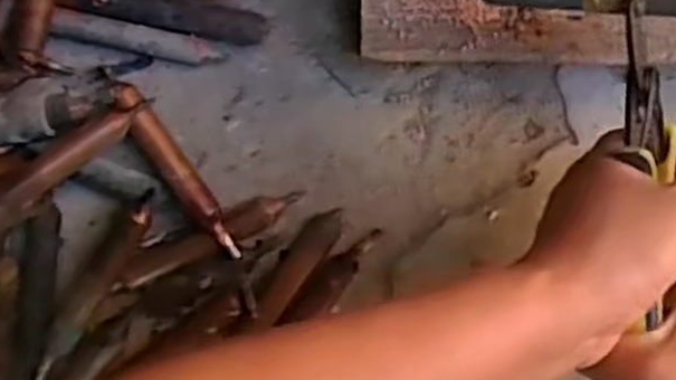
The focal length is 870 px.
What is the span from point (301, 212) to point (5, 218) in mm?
168

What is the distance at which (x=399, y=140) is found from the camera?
51.7 centimetres

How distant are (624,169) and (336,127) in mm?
182

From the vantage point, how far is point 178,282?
0.504m

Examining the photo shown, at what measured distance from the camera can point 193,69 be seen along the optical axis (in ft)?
1.660

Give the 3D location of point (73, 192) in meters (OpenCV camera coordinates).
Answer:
(-0.158, 0.002, 0.513)

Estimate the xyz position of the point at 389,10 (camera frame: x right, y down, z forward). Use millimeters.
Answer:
(27, -95, 456)

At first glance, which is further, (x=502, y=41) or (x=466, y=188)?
(x=466, y=188)

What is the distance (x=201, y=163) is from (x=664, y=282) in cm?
27.0

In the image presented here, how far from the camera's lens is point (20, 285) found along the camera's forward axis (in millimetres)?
507

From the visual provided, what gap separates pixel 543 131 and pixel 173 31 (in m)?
0.222

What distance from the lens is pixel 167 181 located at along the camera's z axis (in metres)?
0.493

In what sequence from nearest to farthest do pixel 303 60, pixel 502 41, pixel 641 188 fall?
pixel 641 188 < pixel 502 41 < pixel 303 60

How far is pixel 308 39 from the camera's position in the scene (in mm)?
506

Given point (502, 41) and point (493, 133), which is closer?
point (502, 41)

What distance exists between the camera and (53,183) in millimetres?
485

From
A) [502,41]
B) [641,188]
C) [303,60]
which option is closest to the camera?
[641,188]

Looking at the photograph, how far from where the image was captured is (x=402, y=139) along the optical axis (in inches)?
20.34

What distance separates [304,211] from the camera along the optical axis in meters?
0.516

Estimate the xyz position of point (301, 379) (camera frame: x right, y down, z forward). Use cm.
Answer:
(-1.3, 6.5, 30.9)

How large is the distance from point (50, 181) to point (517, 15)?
27.2 cm

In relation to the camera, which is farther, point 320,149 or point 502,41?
point 320,149
